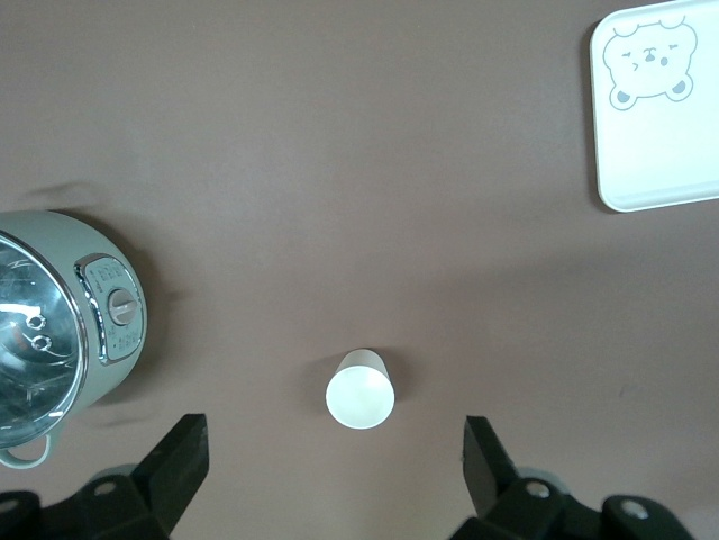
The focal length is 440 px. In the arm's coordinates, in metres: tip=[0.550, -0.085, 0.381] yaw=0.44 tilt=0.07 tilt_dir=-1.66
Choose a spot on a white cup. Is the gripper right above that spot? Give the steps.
White cup: pixel (360, 389)
Going straight down, the gripper lands at: (365, 279)
Error right in the picture ≈ -0.005 m
Error up in the picture ≈ -0.109 m
Picture right, in the arm's axes = (cos(yaw), sin(yaw)) = (cos(0.44), sin(0.44)) = (0.905, 0.426)
Picture up, in the arm's axes = (-sin(yaw), cos(yaw)) = (-0.426, 0.905)
Move = error right × picture right + error up × picture up = -0.005 × (0.905, 0.426) + (-0.109) × (-0.426, 0.905) = (0.042, -0.101) m
Goal = tip + move = (0.550, -0.085) + (0.042, -0.101) = (0.592, -0.186) m
Length of the move = √(0.042² + (-0.101)²) = 0.109 m
Lined up (within 0.02 m)? 0.109 ≥ 0.02, so no
